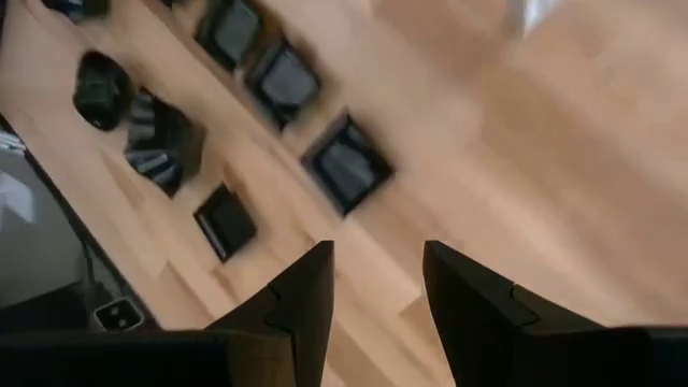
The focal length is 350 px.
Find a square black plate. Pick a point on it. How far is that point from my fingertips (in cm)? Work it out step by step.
Where the fingertips would meet: pixel (385, 254), depth ≈ 10.9 cm
Square black plate: pixel (347, 167), depth ≈ 28.2 cm
Ahead = object depth − fingertip depth = 28.2 − 10.9 = 17.3 cm
Right of the fingertips ≈ -1.4 cm
Down from the fingertips ≈ -4.1 cm
Total distance = √(ahead² + right² + down²) = √(17.3² + (-1.4)² + (-4.1)²) = 17.8 cm
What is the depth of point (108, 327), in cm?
41.3
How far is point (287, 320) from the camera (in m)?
0.060
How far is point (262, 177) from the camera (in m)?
0.329
